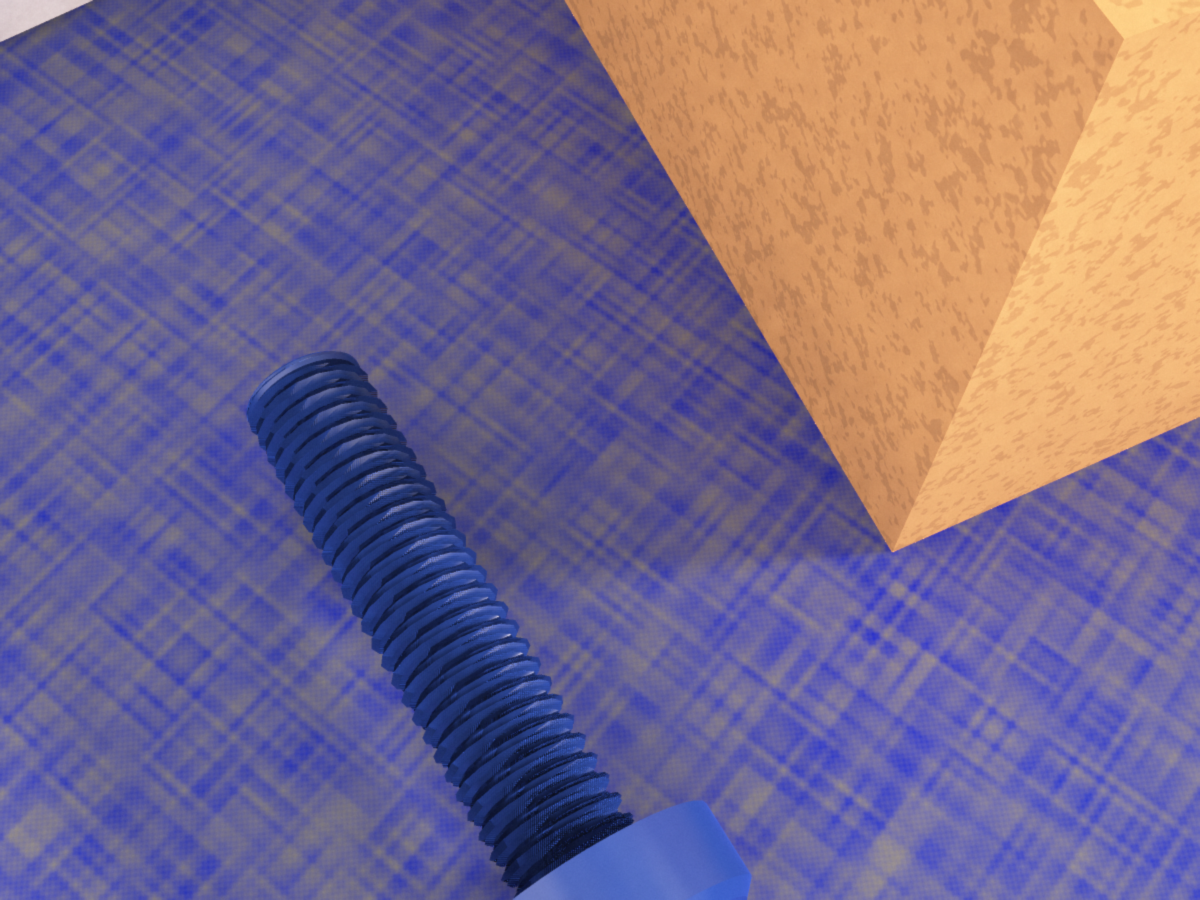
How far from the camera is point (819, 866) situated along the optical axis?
225 millimetres

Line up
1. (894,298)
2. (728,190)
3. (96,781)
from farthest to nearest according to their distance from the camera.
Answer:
(728,190) → (96,781) → (894,298)

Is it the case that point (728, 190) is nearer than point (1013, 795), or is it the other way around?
point (1013, 795)

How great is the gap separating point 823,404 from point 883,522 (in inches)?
0.85

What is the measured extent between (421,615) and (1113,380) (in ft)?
0.346

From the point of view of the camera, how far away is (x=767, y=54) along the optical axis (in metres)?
0.218

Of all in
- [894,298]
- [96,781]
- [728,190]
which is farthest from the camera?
[728,190]

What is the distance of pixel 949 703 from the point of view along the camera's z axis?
0.775 feet

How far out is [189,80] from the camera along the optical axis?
29.1 centimetres

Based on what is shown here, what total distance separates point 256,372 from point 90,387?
2.8cm

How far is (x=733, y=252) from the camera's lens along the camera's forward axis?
0.264 m

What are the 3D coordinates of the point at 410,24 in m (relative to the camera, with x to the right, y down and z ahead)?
(-0.037, -0.083, 0.297)

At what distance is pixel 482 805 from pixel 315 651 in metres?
0.047

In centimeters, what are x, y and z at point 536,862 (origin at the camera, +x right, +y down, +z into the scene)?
(-0.8, 5.4, 20.0)

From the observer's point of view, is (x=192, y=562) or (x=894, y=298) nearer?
(x=894, y=298)

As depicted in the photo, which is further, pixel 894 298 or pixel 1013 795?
pixel 1013 795

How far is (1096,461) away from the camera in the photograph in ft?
0.836

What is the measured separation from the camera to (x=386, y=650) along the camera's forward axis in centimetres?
21.5

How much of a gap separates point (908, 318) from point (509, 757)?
0.262 feet

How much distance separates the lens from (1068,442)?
239 millimetres

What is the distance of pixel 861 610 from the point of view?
243 mm

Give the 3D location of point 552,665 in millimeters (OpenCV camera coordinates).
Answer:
(-7, 34, 238)

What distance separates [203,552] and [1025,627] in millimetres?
132
